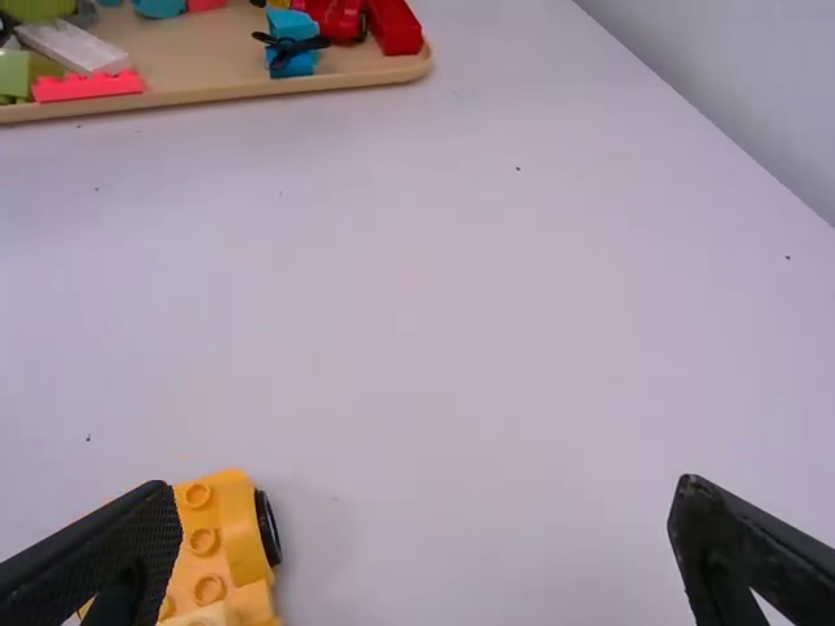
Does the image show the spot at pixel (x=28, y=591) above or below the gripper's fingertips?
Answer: below
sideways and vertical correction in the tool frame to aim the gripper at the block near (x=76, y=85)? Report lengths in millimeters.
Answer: 230 mm to the left / 66 mm up
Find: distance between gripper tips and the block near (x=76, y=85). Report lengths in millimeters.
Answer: 383 mm
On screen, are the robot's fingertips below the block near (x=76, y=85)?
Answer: yes
